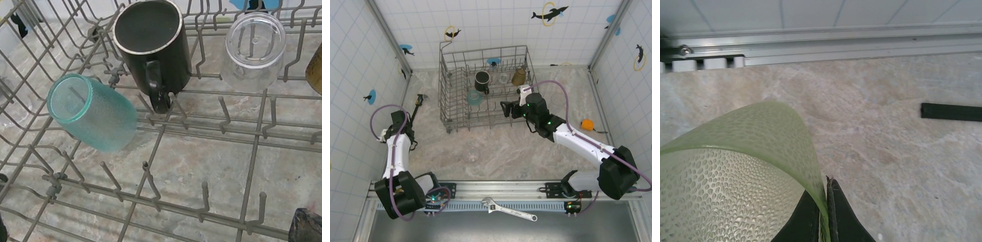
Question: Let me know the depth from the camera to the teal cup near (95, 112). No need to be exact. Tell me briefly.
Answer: I'd estimate 296 mm.

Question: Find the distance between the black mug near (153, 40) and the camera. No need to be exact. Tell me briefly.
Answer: Roughly 312 mm.

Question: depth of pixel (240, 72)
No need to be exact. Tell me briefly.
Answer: I'd say 308 mm.

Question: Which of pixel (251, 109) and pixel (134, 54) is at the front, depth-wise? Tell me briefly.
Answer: It looks like pixel (134, 54) is nearer.

